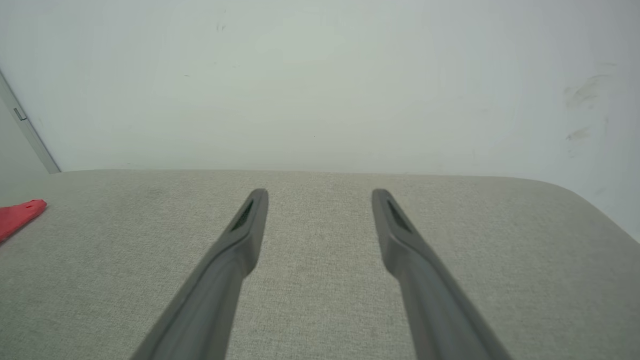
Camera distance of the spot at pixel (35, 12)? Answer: about 21.5 inches
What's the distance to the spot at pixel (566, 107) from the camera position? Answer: about 20.4 inches
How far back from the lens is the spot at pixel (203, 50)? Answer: about 21.7 inches
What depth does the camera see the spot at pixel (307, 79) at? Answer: about 21.8 inches
